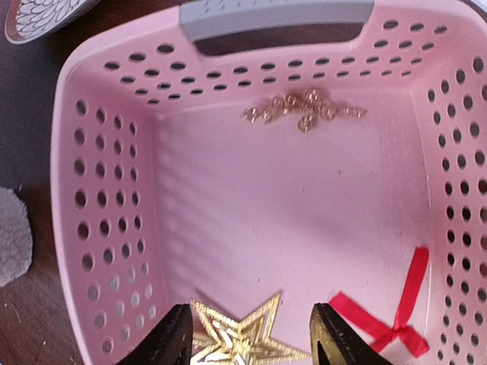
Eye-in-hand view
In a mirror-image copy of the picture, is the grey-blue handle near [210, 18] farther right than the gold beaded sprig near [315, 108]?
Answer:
yes
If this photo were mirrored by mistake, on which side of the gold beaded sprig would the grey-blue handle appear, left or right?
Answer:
right
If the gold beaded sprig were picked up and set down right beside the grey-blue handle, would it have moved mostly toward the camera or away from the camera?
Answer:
toward the camera
